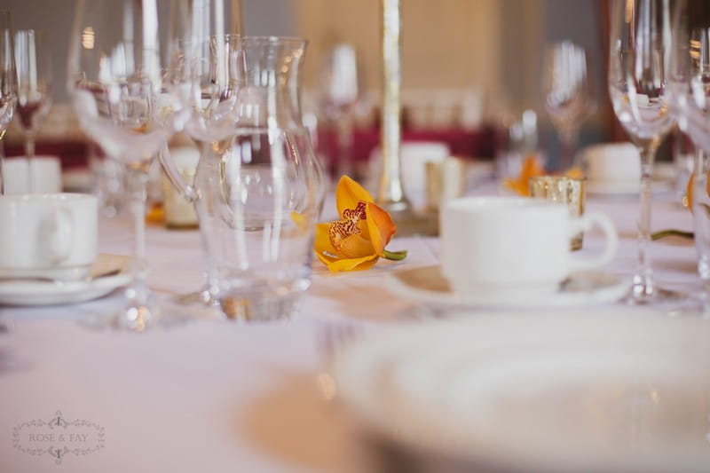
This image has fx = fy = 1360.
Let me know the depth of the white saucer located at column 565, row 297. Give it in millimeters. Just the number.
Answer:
816
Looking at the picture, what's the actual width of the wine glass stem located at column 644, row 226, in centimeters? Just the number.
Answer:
0.7
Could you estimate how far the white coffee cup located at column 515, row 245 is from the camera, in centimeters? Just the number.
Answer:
81.7
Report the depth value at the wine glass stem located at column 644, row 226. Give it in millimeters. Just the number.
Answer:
914
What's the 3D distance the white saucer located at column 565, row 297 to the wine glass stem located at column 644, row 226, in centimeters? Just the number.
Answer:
12.7
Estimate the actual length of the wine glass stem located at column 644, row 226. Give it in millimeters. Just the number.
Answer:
102
